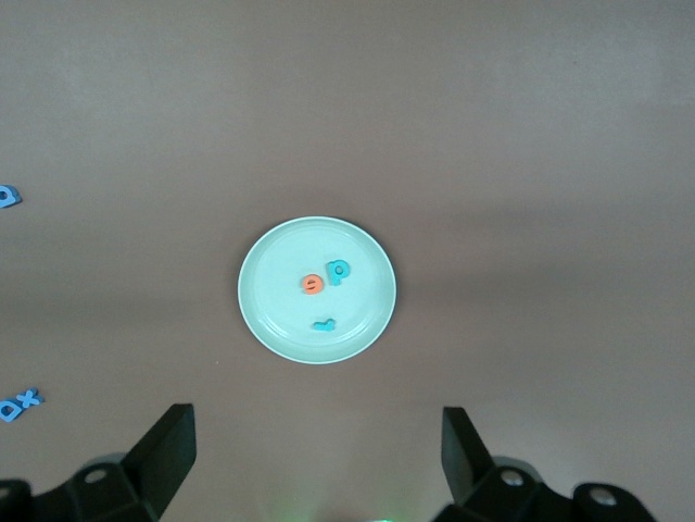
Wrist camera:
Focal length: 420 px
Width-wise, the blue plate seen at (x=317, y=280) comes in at 20 cm.
